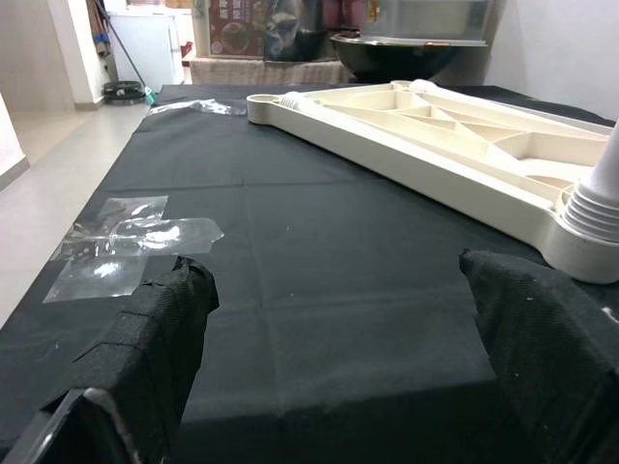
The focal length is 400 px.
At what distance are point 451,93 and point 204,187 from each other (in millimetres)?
496

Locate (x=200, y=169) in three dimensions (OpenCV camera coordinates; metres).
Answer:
(-0.138, -0.071, 0.449)

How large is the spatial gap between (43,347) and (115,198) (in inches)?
7.61

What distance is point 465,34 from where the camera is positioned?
3.409 ft

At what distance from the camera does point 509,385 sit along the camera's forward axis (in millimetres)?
84

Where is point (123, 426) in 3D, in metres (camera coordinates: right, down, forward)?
(-0.032, 0.031, 0.062)

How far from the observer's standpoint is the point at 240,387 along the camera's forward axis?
19.2 cm

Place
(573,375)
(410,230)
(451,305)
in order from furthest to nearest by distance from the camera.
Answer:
(410,230)
(451,305)
(573,375)

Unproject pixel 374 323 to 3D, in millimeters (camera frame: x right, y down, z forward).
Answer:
(32, 55, 237)

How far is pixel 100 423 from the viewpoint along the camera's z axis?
0.060 meters

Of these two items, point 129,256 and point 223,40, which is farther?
point 223,40

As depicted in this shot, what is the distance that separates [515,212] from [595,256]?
0.241ft

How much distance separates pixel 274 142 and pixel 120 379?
0.508 m

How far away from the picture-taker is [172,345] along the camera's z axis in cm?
7.8

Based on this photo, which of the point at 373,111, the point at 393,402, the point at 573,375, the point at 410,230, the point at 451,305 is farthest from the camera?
the point at 373,111

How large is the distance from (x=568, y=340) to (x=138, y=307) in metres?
0.077

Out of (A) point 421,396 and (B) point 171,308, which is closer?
(B) point 171,308

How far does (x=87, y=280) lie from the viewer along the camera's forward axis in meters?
0.263

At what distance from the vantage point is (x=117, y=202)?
1.197 ft

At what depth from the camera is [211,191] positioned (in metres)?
0.398

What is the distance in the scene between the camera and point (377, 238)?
1.089 feet

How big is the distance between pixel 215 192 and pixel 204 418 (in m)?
0.257

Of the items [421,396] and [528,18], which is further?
[528,18]
